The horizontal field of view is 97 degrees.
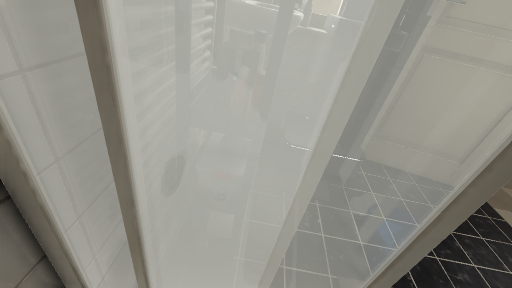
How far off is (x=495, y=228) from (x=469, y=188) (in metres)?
1.841

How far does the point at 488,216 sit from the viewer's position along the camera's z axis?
4.917 ft

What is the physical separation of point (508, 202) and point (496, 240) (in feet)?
1.956

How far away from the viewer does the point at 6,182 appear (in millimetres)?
290

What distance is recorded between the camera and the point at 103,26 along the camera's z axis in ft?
0.525

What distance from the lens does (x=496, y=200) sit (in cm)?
167.0

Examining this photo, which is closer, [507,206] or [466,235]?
[466,235]

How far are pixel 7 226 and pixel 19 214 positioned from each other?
0.018 m

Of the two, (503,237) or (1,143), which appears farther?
(503,237)

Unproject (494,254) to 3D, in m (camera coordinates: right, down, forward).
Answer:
(1.306, 0.605, 1.235)

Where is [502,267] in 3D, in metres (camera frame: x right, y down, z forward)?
(1.282, 0.642, 1.172)

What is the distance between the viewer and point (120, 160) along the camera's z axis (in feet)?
0.741

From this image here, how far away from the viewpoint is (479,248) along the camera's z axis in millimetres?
1250

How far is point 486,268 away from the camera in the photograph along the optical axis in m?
1.149

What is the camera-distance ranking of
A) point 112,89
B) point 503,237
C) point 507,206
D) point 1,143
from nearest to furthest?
point 112,89
point 1,143
point 503,237
point 507,206

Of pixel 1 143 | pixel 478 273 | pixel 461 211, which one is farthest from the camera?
pixel 478 273

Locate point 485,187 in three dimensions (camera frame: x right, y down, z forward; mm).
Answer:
(206, 39, 202)

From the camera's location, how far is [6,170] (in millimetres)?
277

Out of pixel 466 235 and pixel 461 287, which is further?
pixel 466 235

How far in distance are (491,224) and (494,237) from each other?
0.422 ft

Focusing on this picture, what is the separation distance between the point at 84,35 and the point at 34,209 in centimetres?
29.6

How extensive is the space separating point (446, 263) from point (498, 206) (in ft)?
3.057

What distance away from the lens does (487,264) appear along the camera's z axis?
117.0cm
